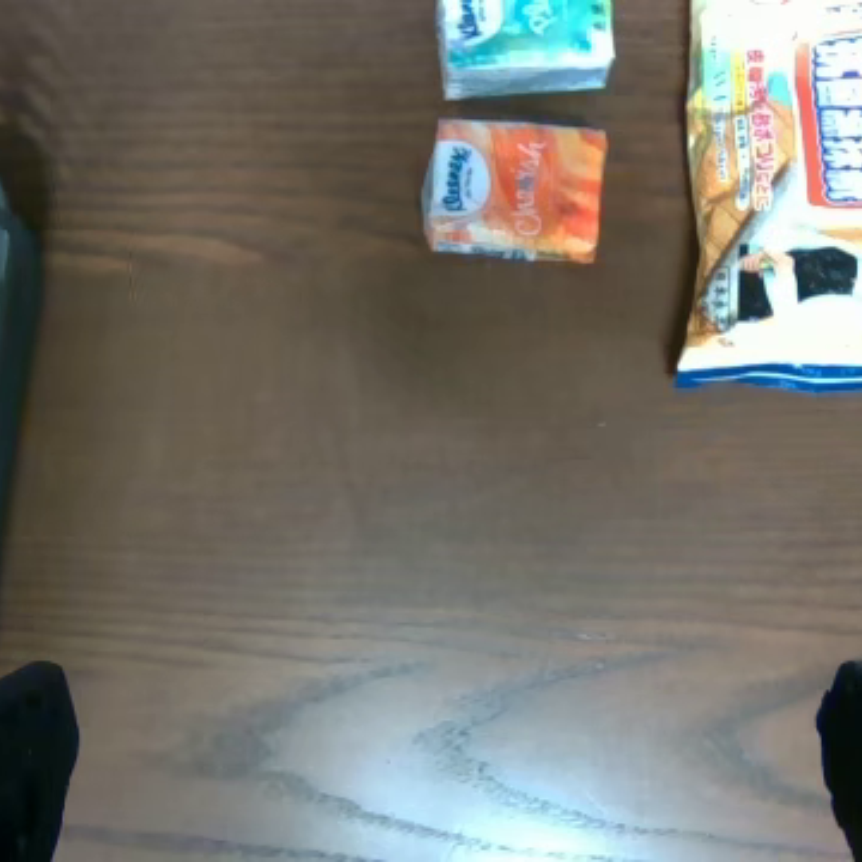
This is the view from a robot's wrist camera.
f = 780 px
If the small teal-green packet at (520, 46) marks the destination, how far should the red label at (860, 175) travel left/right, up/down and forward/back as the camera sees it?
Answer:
13.4 cm left; 6.3 cm up; 2.2 cm forward
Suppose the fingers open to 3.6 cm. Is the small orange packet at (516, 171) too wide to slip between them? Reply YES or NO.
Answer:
YES
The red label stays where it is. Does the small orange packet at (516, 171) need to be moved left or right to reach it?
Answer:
right
